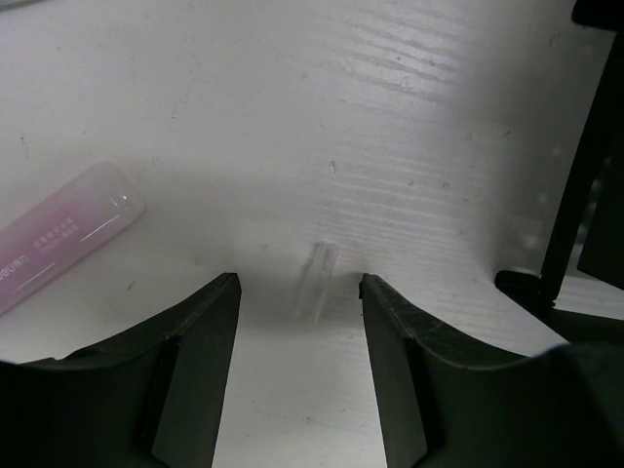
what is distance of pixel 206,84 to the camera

5.3 in

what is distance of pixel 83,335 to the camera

6.2 in

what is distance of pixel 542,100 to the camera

5.5 in

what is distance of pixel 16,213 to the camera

5.7 in

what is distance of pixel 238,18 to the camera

5.1 in

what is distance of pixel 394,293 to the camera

4.6 in

